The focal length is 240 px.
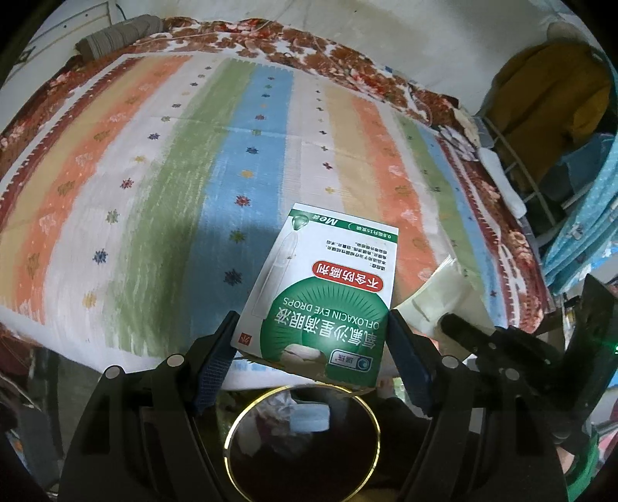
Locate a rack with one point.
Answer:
(523,168)

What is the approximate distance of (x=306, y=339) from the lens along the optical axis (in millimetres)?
100

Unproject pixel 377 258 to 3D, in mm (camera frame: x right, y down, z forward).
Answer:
(36, 2, 127)

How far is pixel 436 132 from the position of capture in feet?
2.710

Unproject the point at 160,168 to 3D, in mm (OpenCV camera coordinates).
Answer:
(-235, -135, 295)

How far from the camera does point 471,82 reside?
821mm

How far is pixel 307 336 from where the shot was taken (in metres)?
0.101

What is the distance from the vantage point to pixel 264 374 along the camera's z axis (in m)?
0.247

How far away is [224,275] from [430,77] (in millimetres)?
1332

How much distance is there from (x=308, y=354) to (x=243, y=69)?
74.3 centimetres

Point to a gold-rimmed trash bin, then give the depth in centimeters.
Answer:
(301, 440), 40.6 centimeters

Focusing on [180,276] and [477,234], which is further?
[477,234]

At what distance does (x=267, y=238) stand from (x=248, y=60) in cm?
67.3

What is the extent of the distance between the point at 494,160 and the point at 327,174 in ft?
3.458

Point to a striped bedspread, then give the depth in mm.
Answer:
(231, 154), 358 mm

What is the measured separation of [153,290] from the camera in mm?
228

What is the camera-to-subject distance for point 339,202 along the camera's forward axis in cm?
39.4

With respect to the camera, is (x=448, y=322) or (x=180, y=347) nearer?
(x=448, y=322)

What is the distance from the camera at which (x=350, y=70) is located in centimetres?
75.2

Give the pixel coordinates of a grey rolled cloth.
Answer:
(115, 34)

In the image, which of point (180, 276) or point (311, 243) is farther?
point (180, 276)
